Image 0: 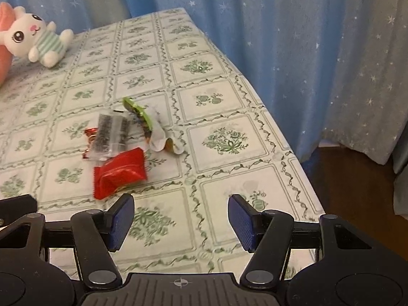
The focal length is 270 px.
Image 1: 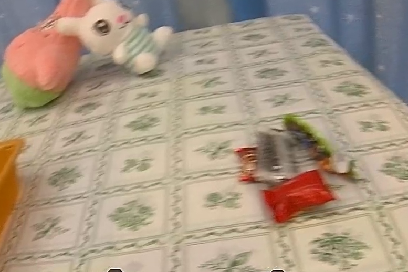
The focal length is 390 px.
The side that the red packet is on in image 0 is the left.
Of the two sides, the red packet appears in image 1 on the right.
